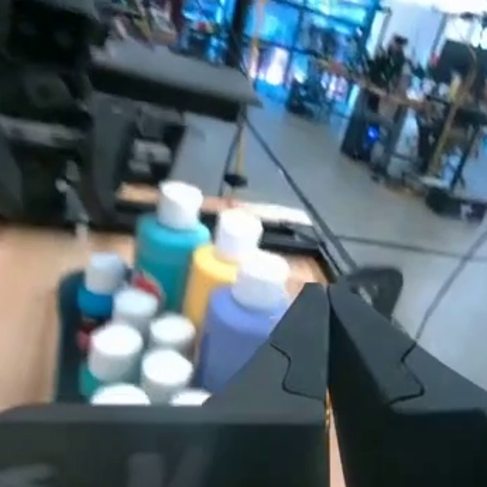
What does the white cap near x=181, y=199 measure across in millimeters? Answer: 26 millimeters
